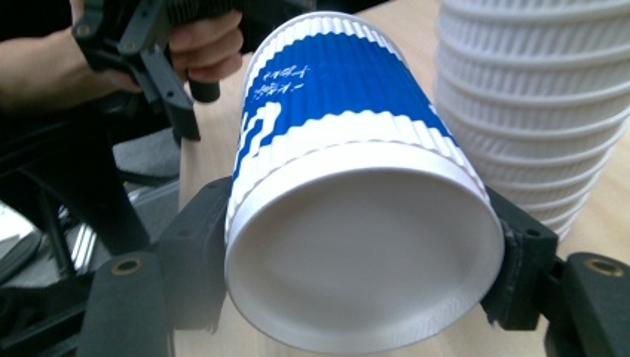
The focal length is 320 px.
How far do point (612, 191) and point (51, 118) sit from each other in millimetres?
504

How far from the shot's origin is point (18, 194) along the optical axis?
2.949ft

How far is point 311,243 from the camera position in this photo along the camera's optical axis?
64mm

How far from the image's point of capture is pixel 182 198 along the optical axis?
28.4cm

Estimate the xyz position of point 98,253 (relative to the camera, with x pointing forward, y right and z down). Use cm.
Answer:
(117.1, -78.7, 27.6)

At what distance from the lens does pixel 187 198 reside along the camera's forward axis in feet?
0.925

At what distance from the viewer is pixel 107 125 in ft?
1.229

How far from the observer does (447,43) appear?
125 millimetres

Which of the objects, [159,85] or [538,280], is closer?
[538,280]

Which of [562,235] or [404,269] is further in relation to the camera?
[562,235]

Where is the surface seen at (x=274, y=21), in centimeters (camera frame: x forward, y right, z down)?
(18.4, -2.3, -8.9)

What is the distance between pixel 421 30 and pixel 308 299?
418mm

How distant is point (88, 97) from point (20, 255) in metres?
1.100

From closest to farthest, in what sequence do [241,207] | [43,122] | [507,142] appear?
1. [241,207]
2. [507,142]
3. [43,122]

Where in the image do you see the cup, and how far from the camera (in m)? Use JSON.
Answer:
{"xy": [349, 89], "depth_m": 0.068}

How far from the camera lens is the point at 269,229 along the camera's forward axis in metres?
0.060

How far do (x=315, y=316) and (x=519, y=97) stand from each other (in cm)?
10.3

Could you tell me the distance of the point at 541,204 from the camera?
149mm
